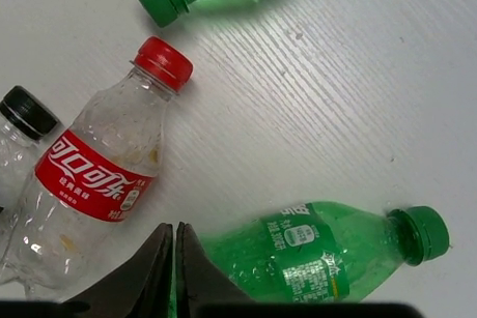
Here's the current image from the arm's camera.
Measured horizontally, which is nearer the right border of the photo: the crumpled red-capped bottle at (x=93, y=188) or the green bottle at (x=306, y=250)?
the green bottle
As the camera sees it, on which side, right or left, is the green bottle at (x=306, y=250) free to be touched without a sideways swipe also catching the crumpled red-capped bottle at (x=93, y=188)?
right
